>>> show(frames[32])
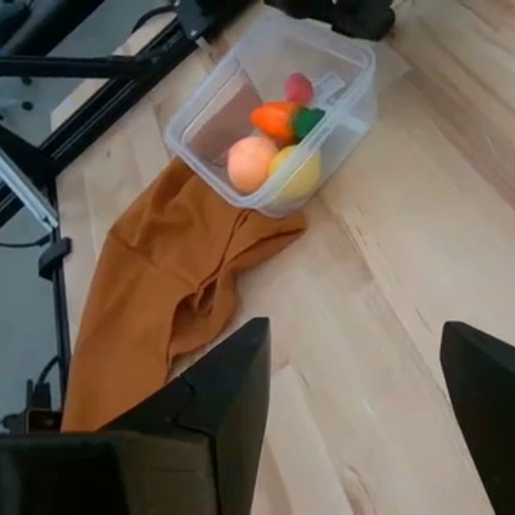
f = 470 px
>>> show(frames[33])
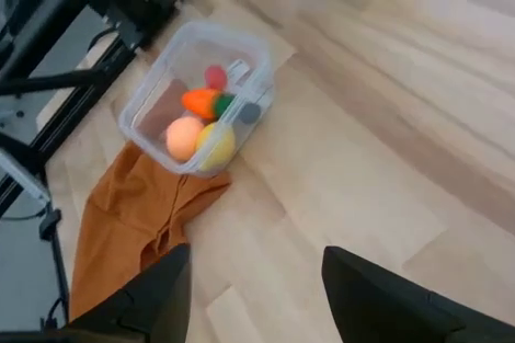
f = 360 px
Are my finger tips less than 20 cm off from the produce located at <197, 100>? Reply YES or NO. NO
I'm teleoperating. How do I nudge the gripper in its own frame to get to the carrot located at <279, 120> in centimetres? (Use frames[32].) 3.5 left / 2.6 up / 35.5 forward
